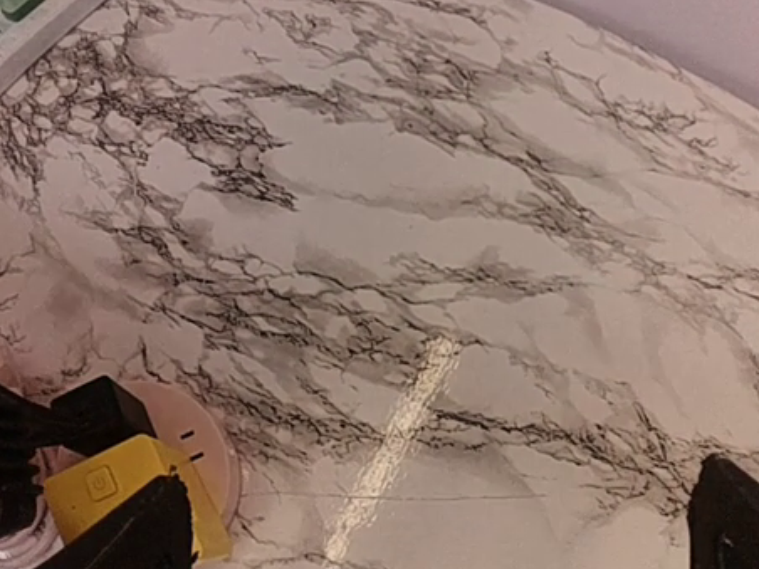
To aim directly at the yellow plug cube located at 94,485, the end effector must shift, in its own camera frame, down.
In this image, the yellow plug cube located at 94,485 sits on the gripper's left.
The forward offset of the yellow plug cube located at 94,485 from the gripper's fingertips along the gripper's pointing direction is 6.7 centimetres.
